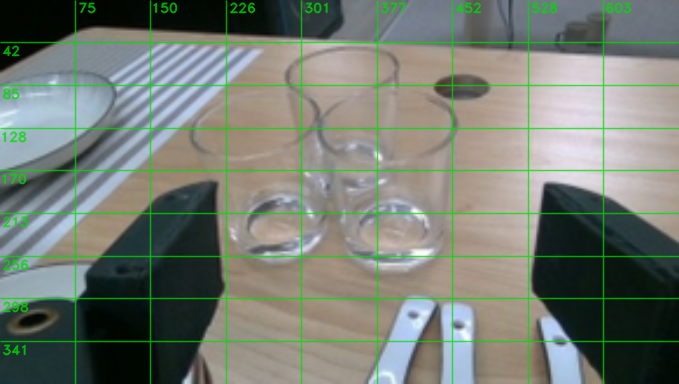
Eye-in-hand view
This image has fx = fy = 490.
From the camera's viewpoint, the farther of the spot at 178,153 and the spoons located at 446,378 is the spot at 178,153.
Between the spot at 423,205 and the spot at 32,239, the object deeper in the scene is the spot at 32,239.
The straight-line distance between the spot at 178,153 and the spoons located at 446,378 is 29 cm.
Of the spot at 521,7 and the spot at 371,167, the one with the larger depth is the spot at 521,7.
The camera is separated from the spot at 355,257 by 29 cm.
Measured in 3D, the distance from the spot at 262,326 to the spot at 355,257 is 7 cm.
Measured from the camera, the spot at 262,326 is 27 cm away.
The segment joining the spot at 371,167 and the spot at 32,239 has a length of 26 cm.
